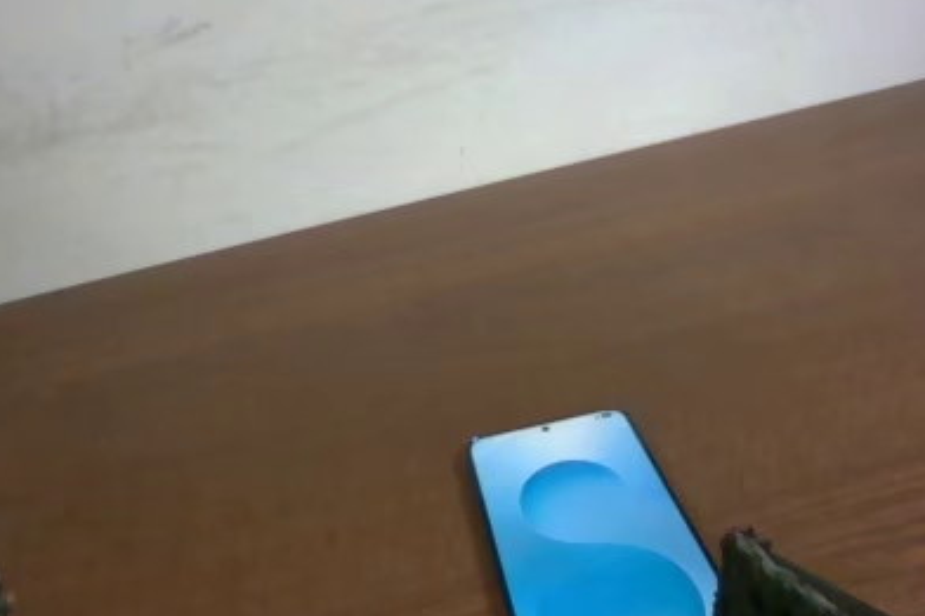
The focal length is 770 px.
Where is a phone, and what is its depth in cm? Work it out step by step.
Pixel: (609, 574)
Opposite edges: (511, 604), (707, 553)
Span in pixels = √((707 − 511)² + (604 − 553)²) = 203 px
Actual span ≈ 7.5 cm
Depth = focal length × actual span / span in pixels = 770 × 7.5 / 203 = 28.4 cm
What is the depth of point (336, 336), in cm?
47.6
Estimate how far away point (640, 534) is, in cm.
29.3
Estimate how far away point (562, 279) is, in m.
0.478
